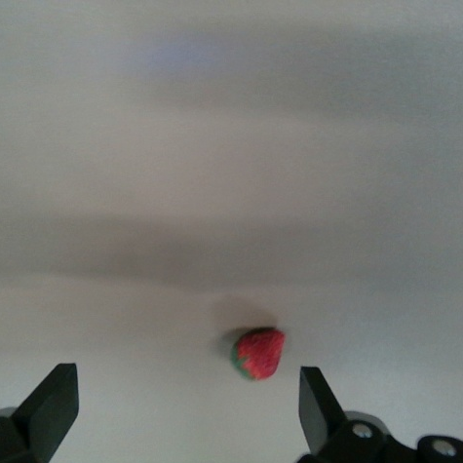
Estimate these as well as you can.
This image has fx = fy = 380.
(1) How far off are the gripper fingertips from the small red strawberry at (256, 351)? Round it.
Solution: About 0.09 m.
